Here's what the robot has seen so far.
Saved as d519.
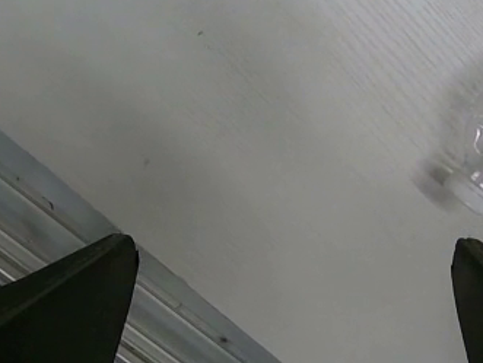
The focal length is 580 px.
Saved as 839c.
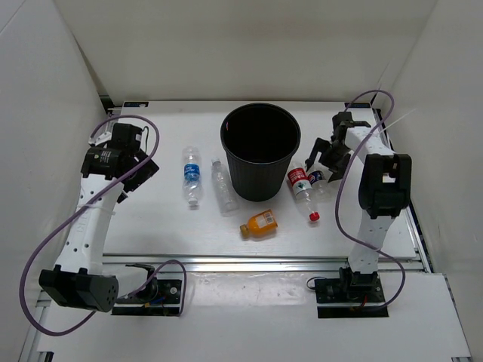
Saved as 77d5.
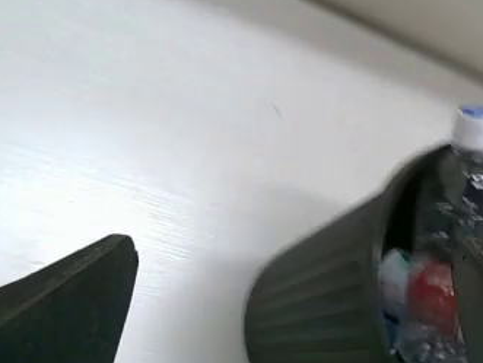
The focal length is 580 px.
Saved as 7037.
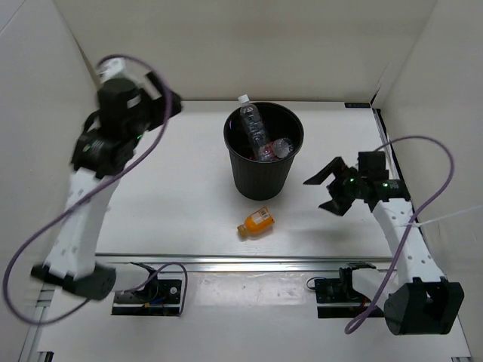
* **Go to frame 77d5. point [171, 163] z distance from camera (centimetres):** 60.6
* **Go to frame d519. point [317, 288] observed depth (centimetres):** 39.7
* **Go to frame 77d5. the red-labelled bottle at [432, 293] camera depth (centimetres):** 43.6
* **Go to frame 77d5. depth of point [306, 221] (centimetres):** 64.9
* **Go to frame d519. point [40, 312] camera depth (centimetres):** 10.5
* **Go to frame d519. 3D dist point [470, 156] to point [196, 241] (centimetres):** 18.7
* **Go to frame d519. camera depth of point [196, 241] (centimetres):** 38.9
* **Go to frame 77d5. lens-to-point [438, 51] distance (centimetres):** 76.8
